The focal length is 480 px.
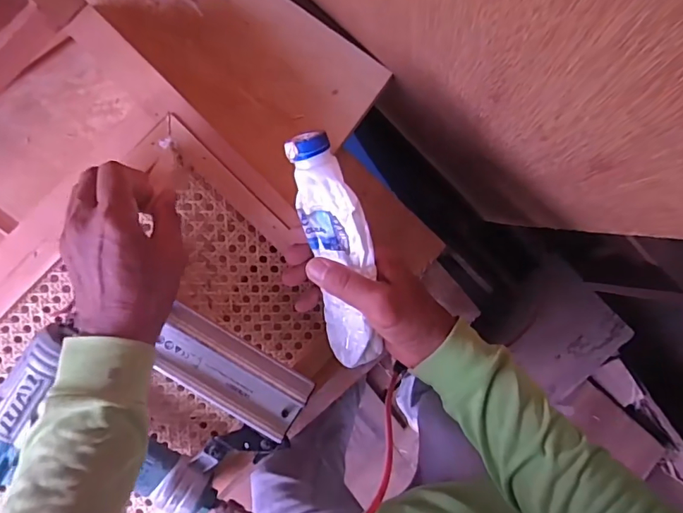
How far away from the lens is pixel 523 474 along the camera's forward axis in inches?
14.05

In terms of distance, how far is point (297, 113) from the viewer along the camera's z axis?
53.0cm

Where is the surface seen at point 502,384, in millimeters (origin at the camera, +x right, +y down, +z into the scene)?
(119, 94, 355)

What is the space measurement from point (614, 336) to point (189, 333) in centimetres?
131.6

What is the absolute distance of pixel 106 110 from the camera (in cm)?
53.7

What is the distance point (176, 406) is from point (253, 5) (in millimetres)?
439

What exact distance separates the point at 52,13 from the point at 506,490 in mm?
551

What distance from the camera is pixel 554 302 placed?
55.57 inches

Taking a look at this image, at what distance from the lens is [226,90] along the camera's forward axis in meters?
0.534

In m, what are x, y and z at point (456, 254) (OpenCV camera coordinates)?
(0.303, -0.007, 1.263)

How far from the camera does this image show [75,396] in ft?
1.039

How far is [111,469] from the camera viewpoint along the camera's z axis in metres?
0.315

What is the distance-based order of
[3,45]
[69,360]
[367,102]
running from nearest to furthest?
[69,360]
[3,45]
[367,102]

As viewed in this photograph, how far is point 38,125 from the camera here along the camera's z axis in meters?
0.535

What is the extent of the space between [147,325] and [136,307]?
0.62 inches

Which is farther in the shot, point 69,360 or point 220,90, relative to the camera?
point 220,90

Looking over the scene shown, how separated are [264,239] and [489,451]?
266 mm

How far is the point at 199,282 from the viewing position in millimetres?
456

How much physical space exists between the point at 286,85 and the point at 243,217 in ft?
0.577

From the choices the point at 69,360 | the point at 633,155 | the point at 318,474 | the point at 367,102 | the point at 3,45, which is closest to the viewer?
the point at 633,155

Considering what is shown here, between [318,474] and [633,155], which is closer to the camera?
[633,155]

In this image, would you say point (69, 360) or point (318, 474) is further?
point (318, 474)

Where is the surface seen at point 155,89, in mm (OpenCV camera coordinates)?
(-167, -149, 428)
